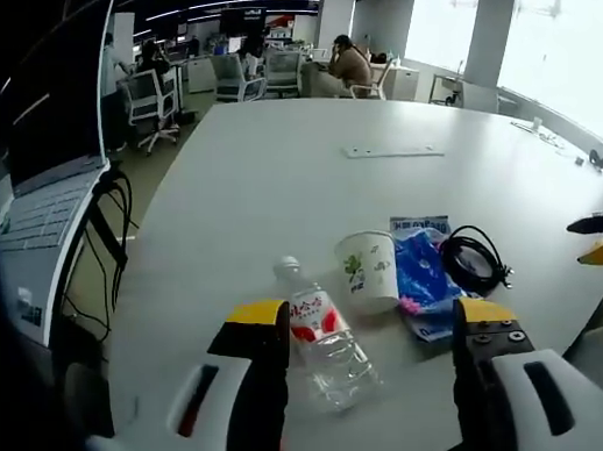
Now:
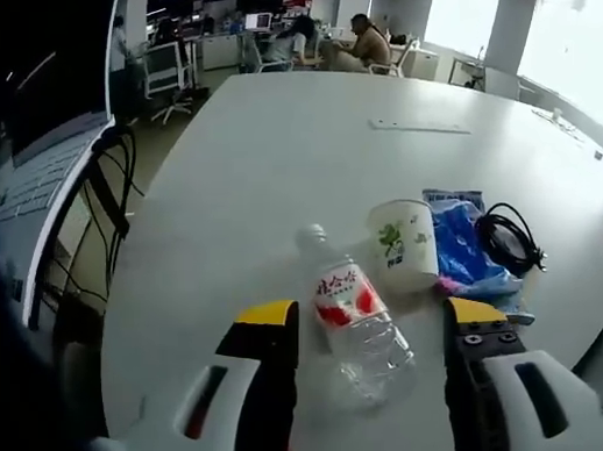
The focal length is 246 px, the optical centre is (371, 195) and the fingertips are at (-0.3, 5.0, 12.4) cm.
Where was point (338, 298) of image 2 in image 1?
[306, 319]
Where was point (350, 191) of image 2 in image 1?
[323, 221]
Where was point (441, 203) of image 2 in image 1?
[405, 231]
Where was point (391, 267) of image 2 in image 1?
[354, 293]
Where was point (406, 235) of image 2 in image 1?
[367, 264]
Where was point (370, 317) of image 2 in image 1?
[333, 335]
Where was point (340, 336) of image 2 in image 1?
[310, 351]
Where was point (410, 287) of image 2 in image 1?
[372, 309]
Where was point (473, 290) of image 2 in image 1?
[431, 310]
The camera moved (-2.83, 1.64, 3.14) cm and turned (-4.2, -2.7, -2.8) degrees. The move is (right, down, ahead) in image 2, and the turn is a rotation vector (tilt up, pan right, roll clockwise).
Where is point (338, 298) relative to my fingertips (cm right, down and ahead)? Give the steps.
Match in image 1: (306, 319)
Lens distortion: too large to triangulate
Depth by eye ~ 16.8 cm
Right of the camera ~ -2.5 cm
Down from the camera ~ 7.5 cm
Offset = (right, down, depth) - fingertips = (-2.5, 7.5, 16.8) - (-0.3, 5.0, 12.4) = (-2.2, 2.5, 4.4) cm
If I closed now, would that point be between the fingertips? no
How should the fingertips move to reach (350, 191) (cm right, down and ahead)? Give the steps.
Match in image 1: (323, 221)
Lens distortion: small
Corrected for the turn = (323, 221) rotated by (4.2, 2.7, 2.8) degrees = (334, 201)
Disparity in x = 334 - 350 = -16 px
Pixels from centre = 334 - 371 = -37 px
Depth = (focal length * move right - pixels from centre * move ahead) / disparity = (246 * (-2.83) - (-37) * 3.14) / (-16) = (-696.18 - (-116.18)) / (-16) = -580 / (-16) = 36.2 cm
Right of the camera = (x - centre x) * depth / focal length = (350 - 371) * 36.2 / 246 = -3.1 cm
Down from the camera = (y - centre y) * depth / focal length = (191 - 195) * 36.2 / 246 = -0.6 cm
Offset = (right, down, depth) - fingertips = (-3.1, -0.6, 36.2) - (-0.3, 5.0, 12.4) = (-2.8, -5.6, 23.8) cm
If I closed now, would that point be between the fingertips? no
